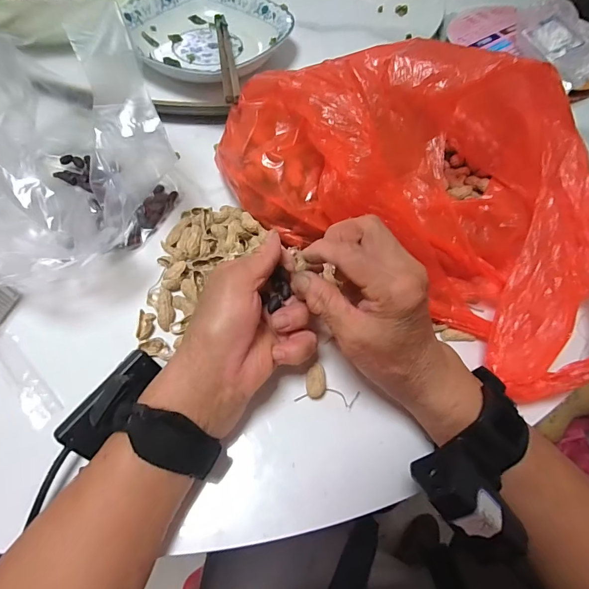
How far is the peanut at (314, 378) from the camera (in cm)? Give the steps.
Opposite edges: (314, 362), (318, 399)
Actual size ~ 2.8 cm
Size in the image = sqrt((318 - 314)**2 + (399 - 362)**2) = 37 px
Focal length ~ 370 px
Depth = focal length * actual size / size in the image = 370 * 2.8 / 37 = 28.0 cm
